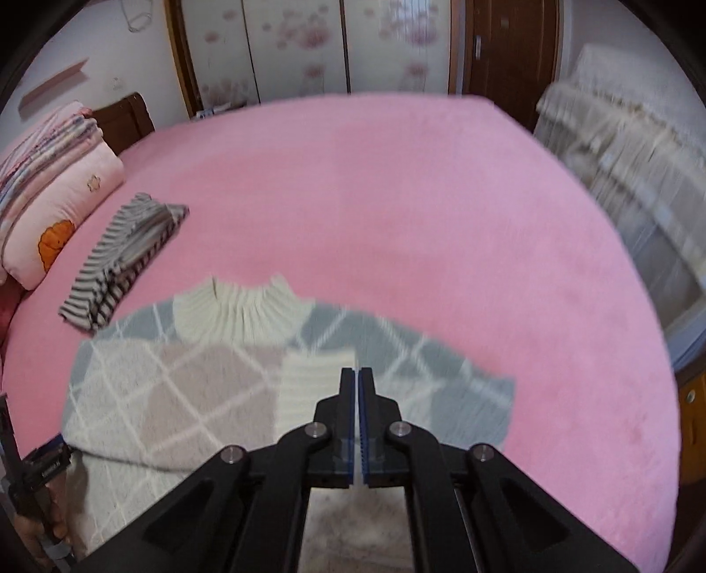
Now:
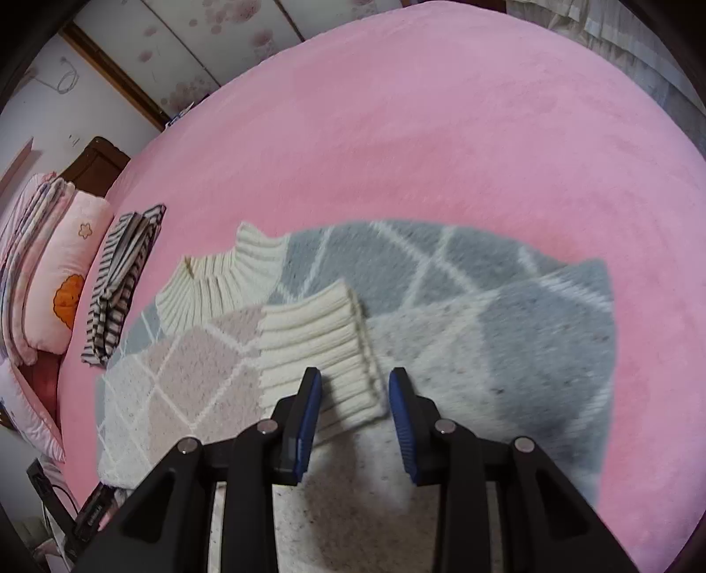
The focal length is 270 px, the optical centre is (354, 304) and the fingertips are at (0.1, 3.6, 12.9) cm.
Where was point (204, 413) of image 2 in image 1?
[218, 412]
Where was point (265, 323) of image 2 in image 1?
[288, 361]
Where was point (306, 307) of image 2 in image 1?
[322, 359]
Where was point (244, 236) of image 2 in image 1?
[276, 286]
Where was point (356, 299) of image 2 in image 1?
[356, 363]
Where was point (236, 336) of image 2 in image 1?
[262, 363]
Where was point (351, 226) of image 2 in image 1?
[363, 314]
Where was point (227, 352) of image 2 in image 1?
[251, 373]
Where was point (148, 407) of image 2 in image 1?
[149, 391]
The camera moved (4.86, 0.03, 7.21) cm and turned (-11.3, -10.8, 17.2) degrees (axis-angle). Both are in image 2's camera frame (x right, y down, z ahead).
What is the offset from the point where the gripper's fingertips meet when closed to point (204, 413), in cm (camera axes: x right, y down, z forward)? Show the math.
Match in image 1: (218, 412)
Lens distortion: too large to triangulate
Depth ≈ 13.7 cm
Right of the camera ≈ -9.2 cm
Down from the camera ≈ 6.7 cm
Offset = (right, down, depth) - fingertips = (-9.2, 6.7, 13.7) - (0.1, 3.6, 12.9) = (-9.3, 3.1, 0.8) cm
Between the fingers? no
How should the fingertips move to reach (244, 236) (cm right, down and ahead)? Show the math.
Match in image 1: (276, 286)
Lens distortion: too large to triangulate
Depth ≈ 20.1 cm
Right of the camera ≈ -9.0 cm
Down from the camera ≈ -5.5 cm
Offset = (right, down, depth) - fingertips = (-9.0, -5.5, 20.1) - (0.1, 3.6, 12.9) = (-9.1, -9.1, 7.2) cm
Between the fingers? no
